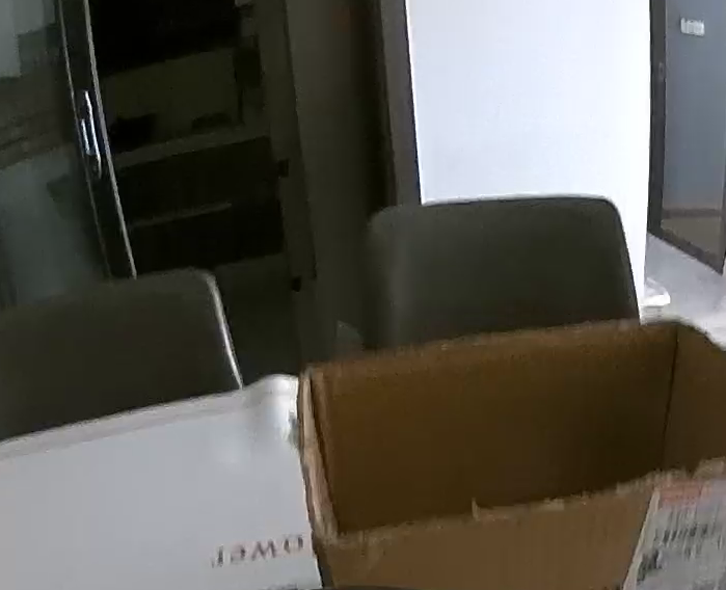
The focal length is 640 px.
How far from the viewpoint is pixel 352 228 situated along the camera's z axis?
1.719 meters

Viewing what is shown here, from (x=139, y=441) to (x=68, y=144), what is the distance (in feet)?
3.658

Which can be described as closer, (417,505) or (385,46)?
(417,505)

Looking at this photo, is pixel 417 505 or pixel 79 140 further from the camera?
pixel 79 140

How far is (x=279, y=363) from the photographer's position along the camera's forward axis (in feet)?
7.557

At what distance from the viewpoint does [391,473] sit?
0.376 meters

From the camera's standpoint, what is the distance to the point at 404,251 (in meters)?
0.855

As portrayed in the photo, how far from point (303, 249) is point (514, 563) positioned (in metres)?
1.560

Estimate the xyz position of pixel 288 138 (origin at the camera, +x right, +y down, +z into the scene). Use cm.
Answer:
(-20.1, -42.1, 166.4)

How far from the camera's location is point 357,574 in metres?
0.221

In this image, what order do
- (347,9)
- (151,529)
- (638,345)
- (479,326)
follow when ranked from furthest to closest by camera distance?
(347,9), (479,326), (151,529), (638,345)

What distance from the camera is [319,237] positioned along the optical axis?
67.88 inches

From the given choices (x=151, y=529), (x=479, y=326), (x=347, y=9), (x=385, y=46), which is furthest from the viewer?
(x=347, y=9)

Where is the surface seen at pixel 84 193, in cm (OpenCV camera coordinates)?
(-69.3, -28.4, 149.2)

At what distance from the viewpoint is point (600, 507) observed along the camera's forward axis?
223 mm

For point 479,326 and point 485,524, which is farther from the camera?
point 479,326

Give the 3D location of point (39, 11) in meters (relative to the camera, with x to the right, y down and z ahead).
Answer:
(-0.791, -0.740, 1.323)

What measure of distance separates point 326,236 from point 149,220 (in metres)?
1.899

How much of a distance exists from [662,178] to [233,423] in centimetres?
364.7

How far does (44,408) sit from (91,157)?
917 millimetres

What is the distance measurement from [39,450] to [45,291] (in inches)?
42.85

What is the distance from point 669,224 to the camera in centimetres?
363.0

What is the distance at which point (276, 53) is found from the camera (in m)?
1.592
